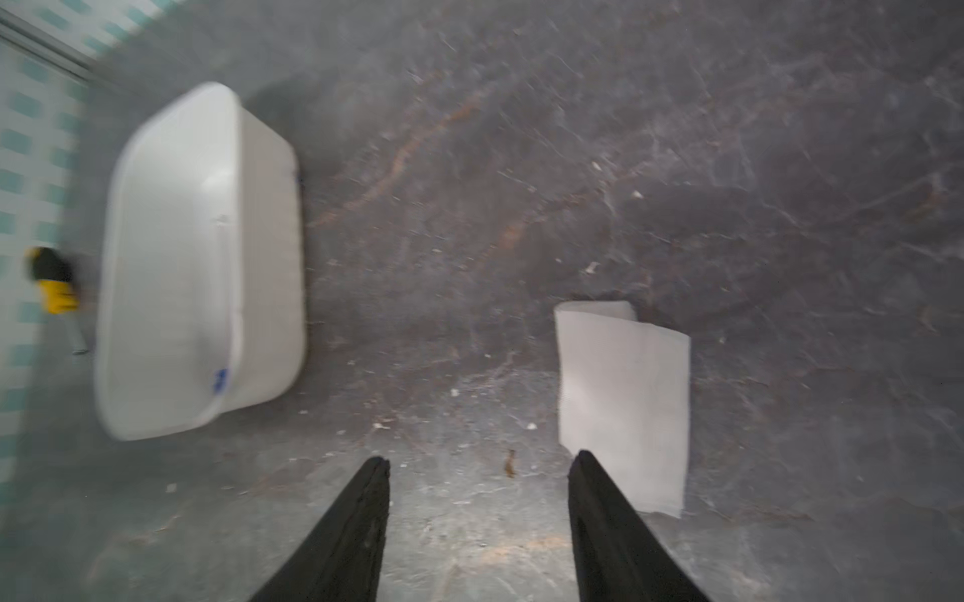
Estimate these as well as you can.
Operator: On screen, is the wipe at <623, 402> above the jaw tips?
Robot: Yes.
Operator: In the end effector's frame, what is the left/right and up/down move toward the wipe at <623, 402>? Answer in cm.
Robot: It's 8.1 cm right and 4.5 cm down in the gripper's frame.
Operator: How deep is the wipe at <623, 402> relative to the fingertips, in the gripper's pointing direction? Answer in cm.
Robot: 7.8 cm along the approach axis.
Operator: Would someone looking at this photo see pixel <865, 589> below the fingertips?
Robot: Yes.
